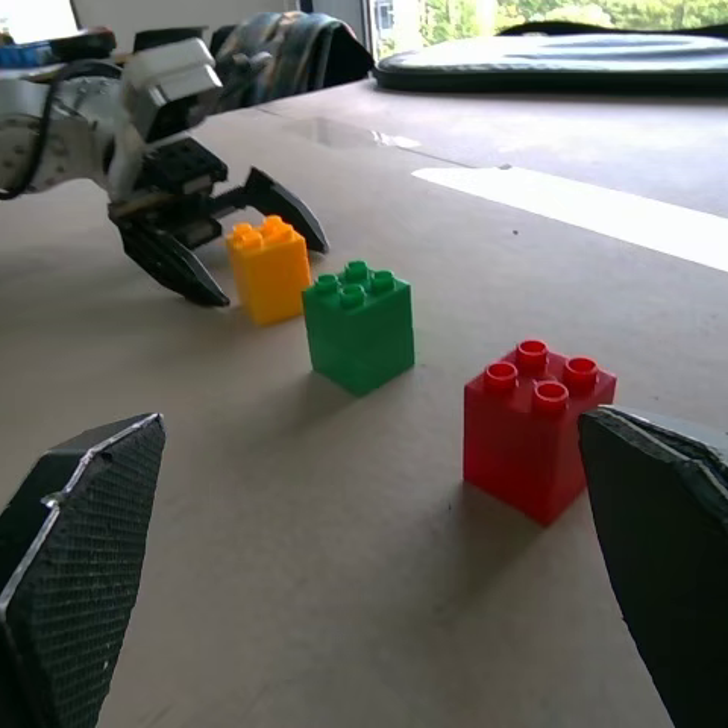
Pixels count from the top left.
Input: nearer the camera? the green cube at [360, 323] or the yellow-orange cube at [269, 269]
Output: the green cube
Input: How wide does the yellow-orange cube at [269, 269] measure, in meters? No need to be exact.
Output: 0.04 meters
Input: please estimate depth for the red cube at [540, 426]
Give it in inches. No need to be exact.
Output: 6 inches
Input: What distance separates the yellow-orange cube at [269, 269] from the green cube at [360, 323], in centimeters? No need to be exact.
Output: 7 centimeters
